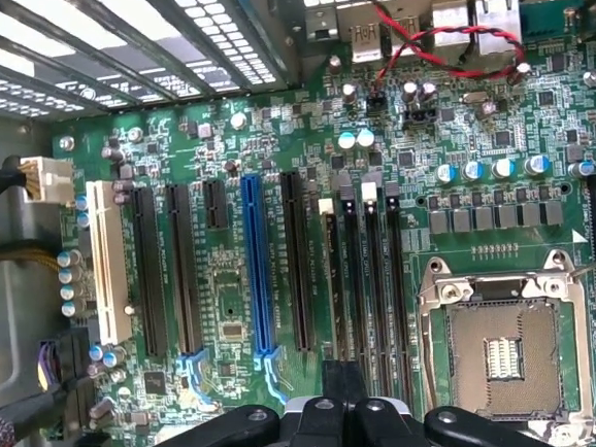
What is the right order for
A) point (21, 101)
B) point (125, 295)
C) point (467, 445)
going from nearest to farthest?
point (467, 445) < point (21, 101) < point (125, 295)

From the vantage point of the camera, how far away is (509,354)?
0.194 meters

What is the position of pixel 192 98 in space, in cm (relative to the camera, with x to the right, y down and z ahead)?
(-5.5, -6.6, 21.3)

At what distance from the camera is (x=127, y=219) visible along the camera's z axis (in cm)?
22.6

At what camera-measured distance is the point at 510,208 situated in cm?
18.6

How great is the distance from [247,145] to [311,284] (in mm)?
80

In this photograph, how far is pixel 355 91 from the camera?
194 millimetres

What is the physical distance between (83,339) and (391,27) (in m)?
0.227

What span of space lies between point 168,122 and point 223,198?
0.053m

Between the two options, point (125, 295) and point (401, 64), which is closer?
point (401, 64)

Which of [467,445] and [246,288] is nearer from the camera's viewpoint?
[467,445]

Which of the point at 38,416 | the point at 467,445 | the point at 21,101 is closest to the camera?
the point at 467,445

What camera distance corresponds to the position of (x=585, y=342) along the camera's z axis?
0.187 m

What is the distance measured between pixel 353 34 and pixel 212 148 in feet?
0.298

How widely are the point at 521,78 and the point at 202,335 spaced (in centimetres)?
20.5

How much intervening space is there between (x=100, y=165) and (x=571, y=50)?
0.247 metres

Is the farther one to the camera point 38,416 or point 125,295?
point 125,295

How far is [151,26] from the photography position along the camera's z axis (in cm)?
13.5

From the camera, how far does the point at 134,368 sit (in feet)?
0.752

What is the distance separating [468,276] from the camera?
19.3cm

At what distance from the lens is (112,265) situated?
0.707 feet

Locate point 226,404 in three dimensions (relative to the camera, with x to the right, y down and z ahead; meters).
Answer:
(-0.039, 0.098, 0.220)

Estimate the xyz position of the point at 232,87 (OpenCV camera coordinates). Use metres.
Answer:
(-0.033, -0.069, 0.204)
